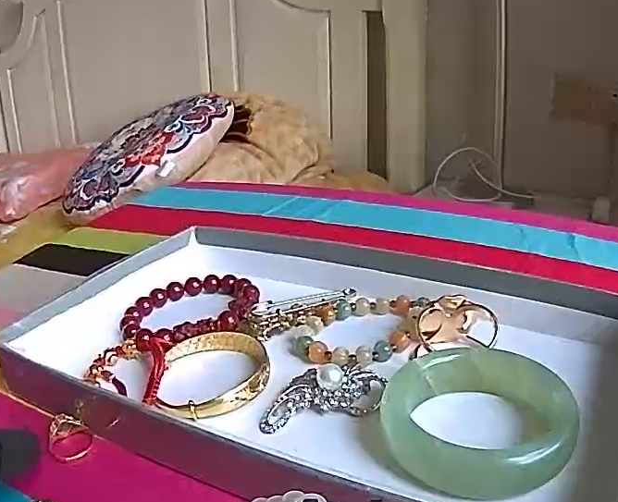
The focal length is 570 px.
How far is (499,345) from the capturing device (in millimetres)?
280

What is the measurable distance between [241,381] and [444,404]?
3.75 inches

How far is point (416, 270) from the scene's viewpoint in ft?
1.051

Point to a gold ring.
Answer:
(68, 435)

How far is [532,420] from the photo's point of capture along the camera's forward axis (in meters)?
0.215

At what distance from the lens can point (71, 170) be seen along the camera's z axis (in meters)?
1.429

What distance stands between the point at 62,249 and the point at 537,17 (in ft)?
3.138

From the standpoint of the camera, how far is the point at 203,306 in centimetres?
34.3

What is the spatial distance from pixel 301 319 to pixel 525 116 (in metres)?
0.938

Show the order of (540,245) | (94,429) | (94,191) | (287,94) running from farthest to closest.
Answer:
(287,94) > (94,191) > (540,245) > (94,429)

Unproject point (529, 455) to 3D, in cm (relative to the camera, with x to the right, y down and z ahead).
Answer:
(7.5, 6.7, 17.3)

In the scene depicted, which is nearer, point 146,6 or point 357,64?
point 357,64

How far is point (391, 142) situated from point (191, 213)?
28.77 inches

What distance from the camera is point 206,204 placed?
56.9 cm

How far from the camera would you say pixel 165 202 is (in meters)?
0.593

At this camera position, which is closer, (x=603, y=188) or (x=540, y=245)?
(x=540, y=245)

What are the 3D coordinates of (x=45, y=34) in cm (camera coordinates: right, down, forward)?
(-81.4, -72.1, 157.9)

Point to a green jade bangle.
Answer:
(476,421)

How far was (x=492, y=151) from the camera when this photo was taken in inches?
44.58
